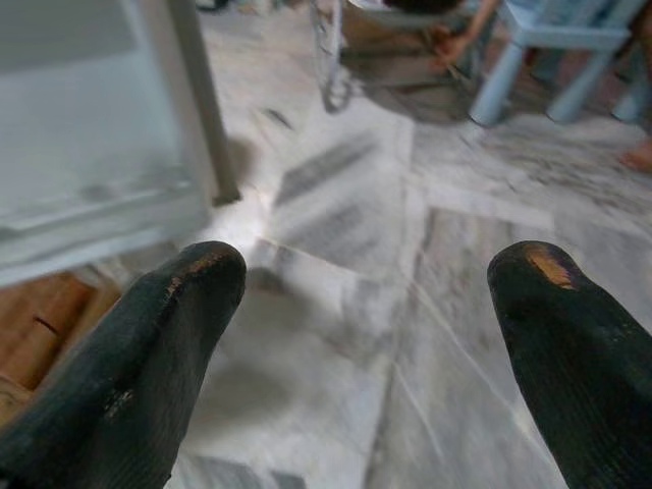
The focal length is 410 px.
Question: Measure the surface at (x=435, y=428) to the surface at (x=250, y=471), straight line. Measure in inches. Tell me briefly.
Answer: approx 13.0 inches

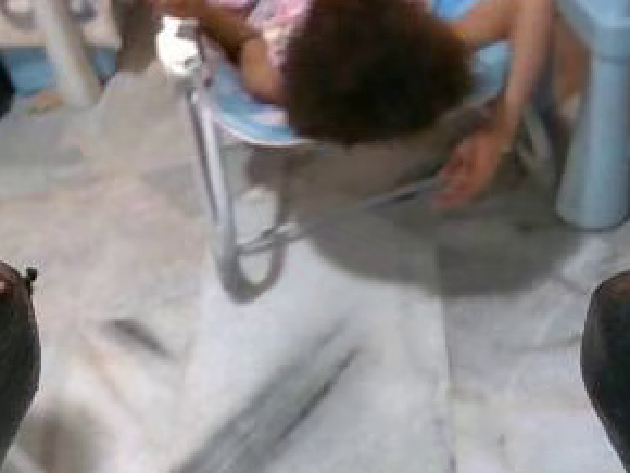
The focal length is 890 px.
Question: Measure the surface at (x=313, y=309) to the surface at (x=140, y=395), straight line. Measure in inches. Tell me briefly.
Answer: approx 9.4 inches

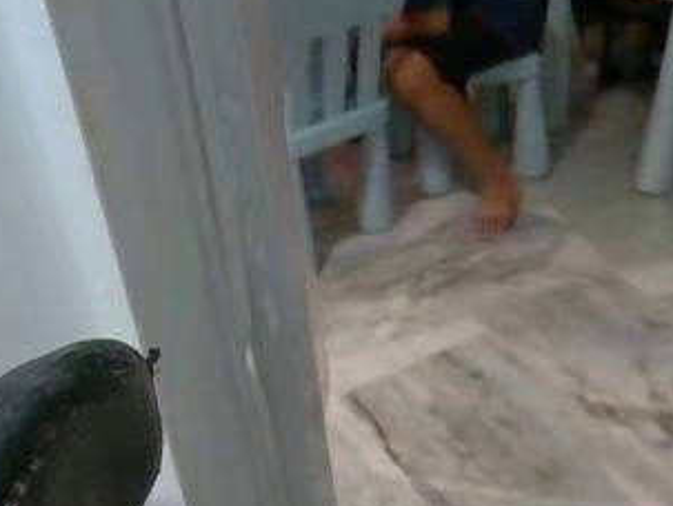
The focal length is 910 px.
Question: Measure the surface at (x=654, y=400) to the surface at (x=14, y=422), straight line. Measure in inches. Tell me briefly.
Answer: approx 54.7 inches

